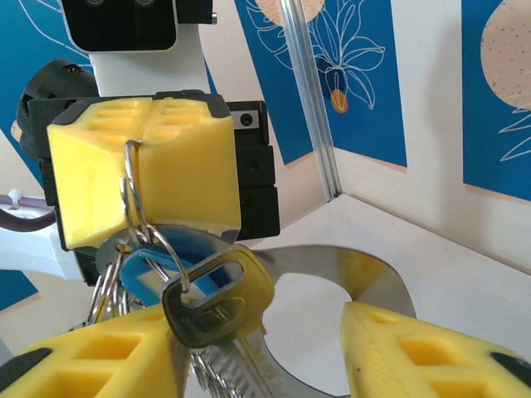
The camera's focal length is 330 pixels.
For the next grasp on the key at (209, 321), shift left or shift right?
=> I'd say left.
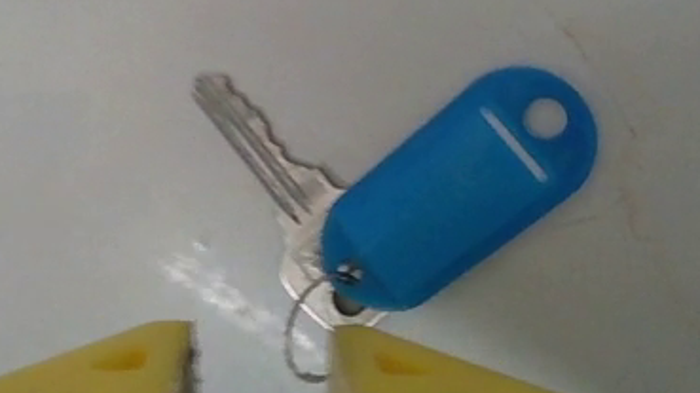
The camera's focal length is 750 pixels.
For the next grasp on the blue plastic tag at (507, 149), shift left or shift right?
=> I'd say right.
